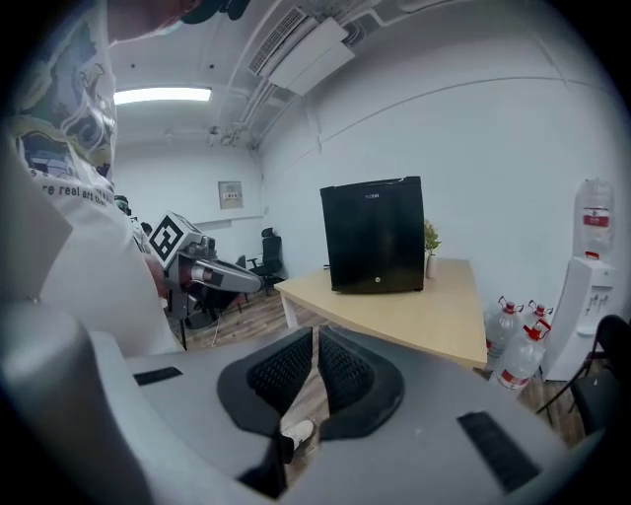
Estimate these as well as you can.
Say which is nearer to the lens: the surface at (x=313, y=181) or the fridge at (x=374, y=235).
The fridge at (x=374, y=235)
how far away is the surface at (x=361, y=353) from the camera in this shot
About 6.9 cm
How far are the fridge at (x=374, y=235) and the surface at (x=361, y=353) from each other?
About 55.8 cm
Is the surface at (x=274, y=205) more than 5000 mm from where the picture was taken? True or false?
False
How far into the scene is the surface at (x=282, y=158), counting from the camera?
About 217.6 cm
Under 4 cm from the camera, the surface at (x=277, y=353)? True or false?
False
